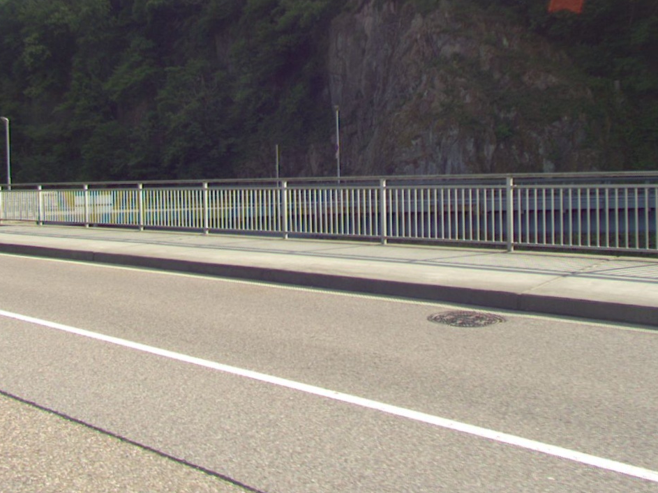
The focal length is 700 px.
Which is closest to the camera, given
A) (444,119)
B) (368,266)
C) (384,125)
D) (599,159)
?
(368,266)

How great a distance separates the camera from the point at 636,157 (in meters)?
63.3

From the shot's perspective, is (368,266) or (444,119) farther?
(444,119)

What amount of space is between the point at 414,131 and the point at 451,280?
194 ft

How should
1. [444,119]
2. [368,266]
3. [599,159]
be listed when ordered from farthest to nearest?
[444,119]
[599,159]
[368,266]

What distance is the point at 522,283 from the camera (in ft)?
27.5

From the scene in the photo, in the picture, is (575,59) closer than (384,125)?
Yes

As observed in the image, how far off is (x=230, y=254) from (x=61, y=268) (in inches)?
124

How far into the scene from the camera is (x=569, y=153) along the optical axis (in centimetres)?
6242

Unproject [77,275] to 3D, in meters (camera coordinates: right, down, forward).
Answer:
(-4.16, 0.45, 11.45)

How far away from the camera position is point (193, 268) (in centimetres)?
1125

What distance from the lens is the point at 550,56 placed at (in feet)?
223

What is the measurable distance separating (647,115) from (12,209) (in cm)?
5792

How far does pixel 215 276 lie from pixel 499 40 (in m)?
65.9

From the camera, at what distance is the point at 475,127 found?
64.9 m

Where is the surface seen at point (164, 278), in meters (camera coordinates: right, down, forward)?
(-2.54, 0.47, 10.71)

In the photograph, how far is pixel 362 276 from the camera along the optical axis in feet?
30.6

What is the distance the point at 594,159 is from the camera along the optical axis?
200ft

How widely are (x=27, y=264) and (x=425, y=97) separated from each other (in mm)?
57919

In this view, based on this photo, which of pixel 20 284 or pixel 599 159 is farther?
pixel 599 159

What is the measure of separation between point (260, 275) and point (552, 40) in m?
67.5

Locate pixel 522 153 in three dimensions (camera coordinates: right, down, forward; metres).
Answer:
(17.76, -8.36, 64.56)

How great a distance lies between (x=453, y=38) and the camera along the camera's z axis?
70.8 meters
